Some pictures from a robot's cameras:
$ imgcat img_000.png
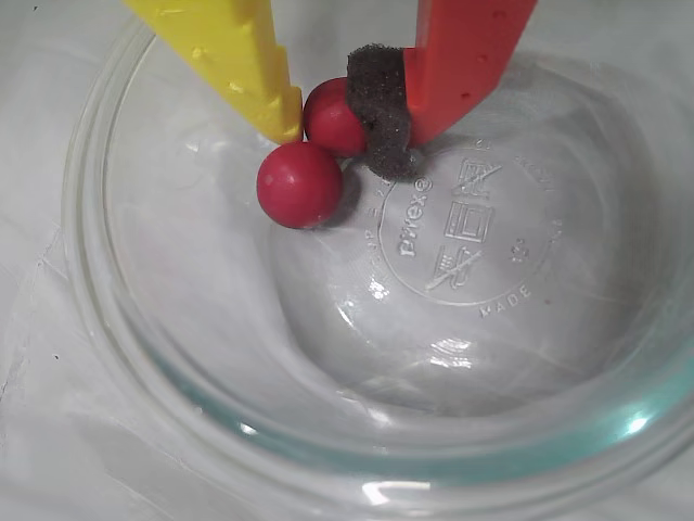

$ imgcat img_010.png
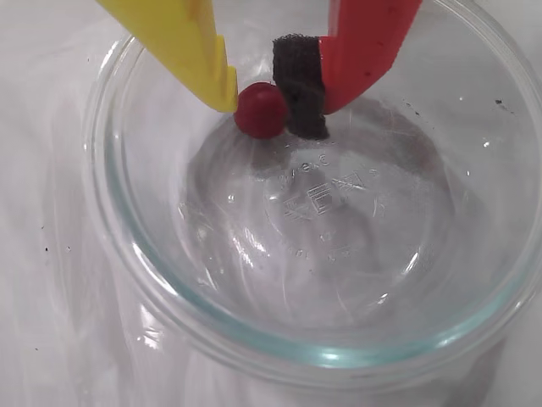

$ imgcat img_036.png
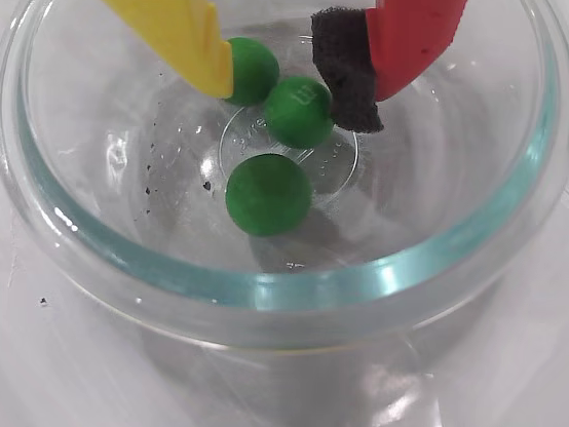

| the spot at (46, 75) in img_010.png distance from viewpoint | 0.137 m. |
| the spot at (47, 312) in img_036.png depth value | 0.094 m. |
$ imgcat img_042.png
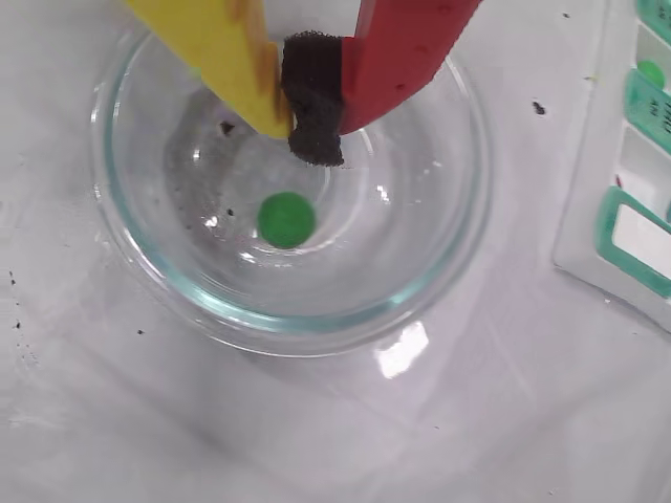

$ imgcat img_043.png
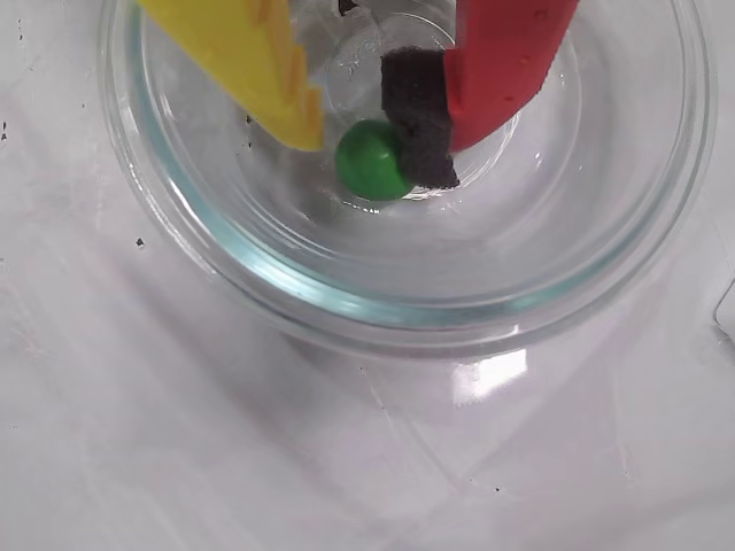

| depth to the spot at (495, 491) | 0.116 m. |
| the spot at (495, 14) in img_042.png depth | 0.181 m. |
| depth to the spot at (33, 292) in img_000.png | 0.108 m. |
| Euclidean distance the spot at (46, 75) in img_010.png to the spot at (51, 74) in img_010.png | 0.004 m. |
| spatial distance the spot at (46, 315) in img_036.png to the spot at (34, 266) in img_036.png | 0.021 m. |
